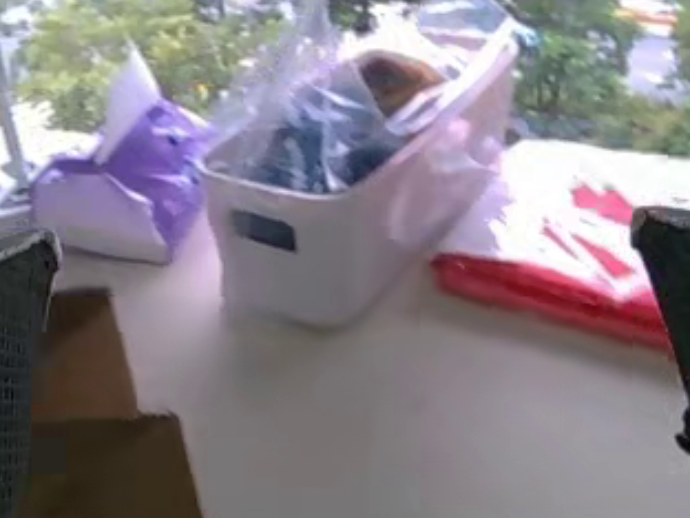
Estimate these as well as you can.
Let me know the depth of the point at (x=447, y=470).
39.2 centimetres
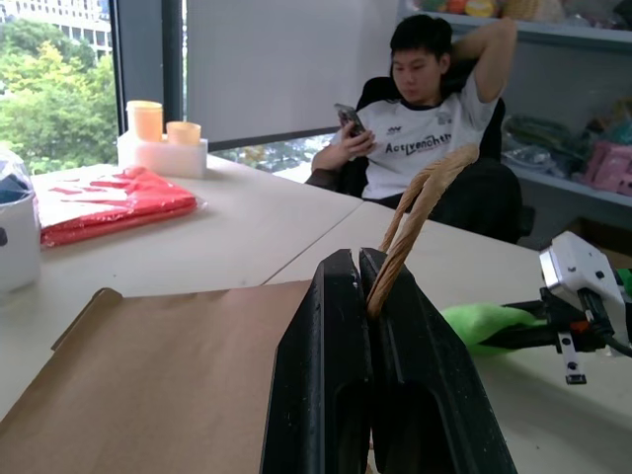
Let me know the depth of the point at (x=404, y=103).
118.8 centimetres
